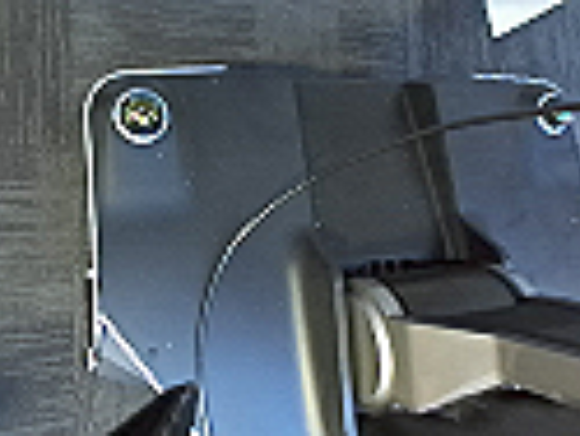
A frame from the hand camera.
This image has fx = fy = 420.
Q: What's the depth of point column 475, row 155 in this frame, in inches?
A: About 21.8 inches.
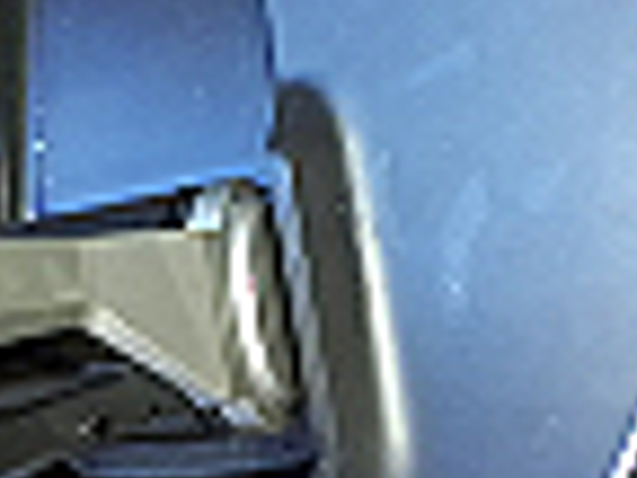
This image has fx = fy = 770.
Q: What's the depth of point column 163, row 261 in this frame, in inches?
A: About 12.5 inches.
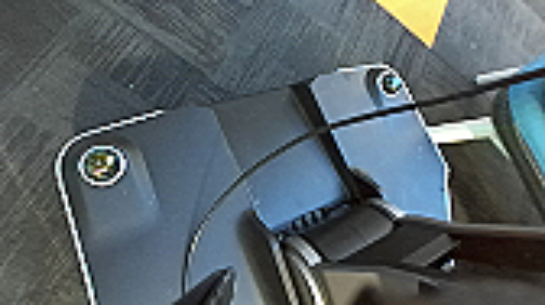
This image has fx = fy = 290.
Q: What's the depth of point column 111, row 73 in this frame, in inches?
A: About 26.4 inches.
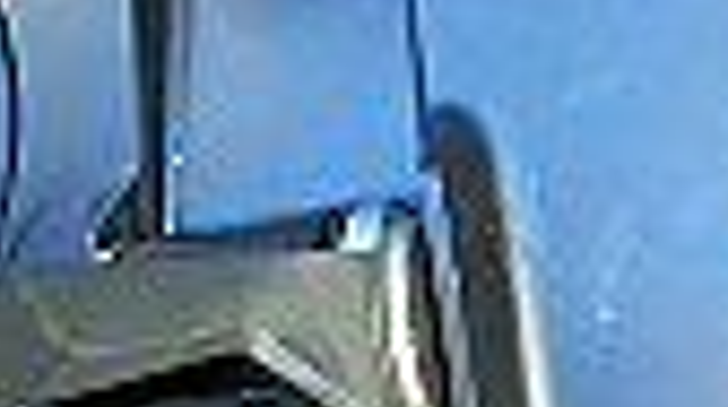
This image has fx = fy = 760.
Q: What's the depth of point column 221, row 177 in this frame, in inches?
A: About 19.8 inches.
